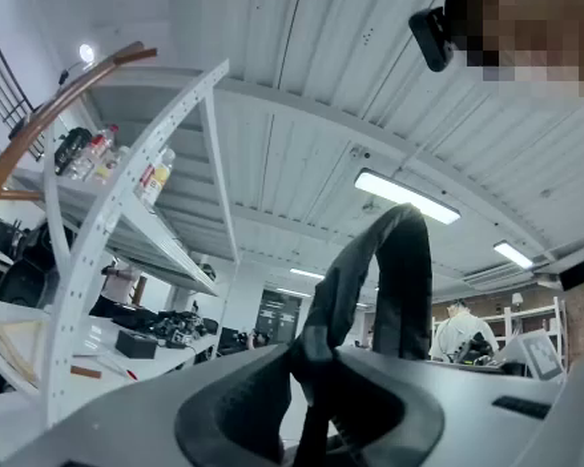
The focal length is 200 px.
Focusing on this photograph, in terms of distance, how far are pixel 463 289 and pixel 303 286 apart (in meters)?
3.484

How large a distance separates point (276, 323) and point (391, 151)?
122.42 inches

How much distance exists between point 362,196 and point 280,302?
7.452 ft

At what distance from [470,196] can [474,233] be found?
93.9cm

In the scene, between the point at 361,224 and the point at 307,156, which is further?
the point at 361,224

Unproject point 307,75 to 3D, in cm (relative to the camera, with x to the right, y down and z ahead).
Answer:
(10.0, -115.4, 127.4)

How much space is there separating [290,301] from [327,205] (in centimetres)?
185.0

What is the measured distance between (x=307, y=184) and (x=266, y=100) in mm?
1137

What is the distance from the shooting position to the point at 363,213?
2596mm

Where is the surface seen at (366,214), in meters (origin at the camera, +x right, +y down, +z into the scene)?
(0.997, -0.262, 2.598)

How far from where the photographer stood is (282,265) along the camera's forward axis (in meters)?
3.594

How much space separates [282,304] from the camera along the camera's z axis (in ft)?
11.217

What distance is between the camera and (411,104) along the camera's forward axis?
1235mm

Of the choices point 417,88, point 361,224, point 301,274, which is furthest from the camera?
point 301,274

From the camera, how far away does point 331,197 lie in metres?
2.492

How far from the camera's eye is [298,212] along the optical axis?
9.654 feet

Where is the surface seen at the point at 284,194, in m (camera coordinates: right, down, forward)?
(-0.107, -0.513, 2.655)

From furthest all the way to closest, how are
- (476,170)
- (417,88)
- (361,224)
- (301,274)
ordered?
(301,274), (361,224), (476,170), (417,88)

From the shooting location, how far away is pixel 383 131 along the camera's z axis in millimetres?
1477

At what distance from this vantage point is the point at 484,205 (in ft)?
5.377

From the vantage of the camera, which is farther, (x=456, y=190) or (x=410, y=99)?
(x=456, y=190)

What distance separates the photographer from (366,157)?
181.5 cm

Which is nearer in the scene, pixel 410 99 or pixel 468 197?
pixel 410 99
